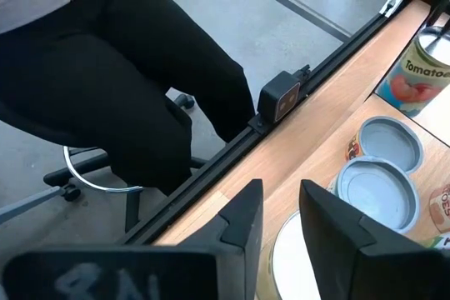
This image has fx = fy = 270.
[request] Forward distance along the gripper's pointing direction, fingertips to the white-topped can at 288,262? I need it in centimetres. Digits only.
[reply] 1.1
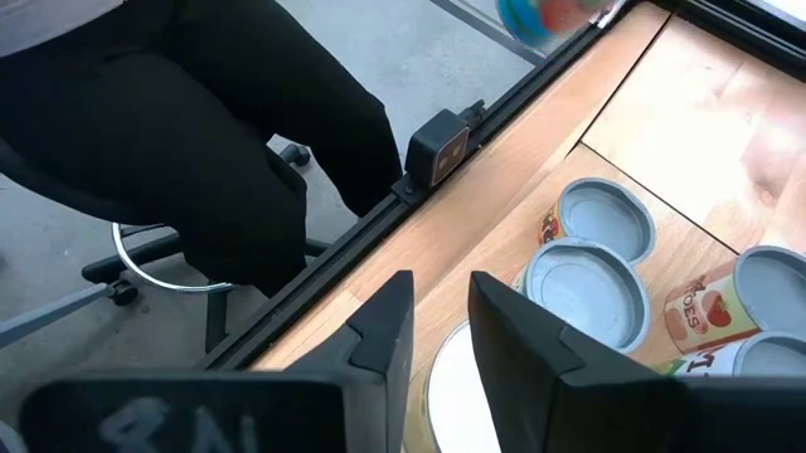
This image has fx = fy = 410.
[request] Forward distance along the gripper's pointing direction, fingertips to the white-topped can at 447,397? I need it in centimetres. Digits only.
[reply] 1.0
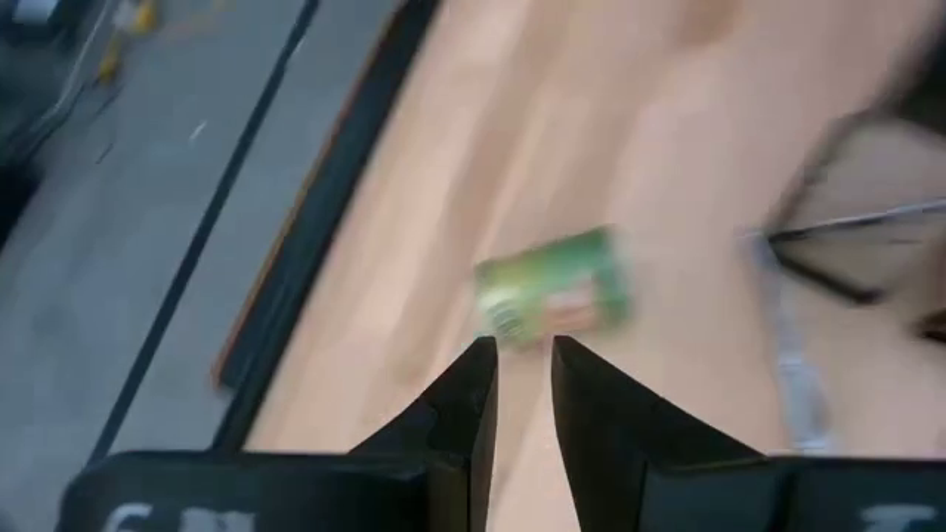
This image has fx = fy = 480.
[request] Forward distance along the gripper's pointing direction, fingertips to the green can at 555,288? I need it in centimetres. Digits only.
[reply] 19.7
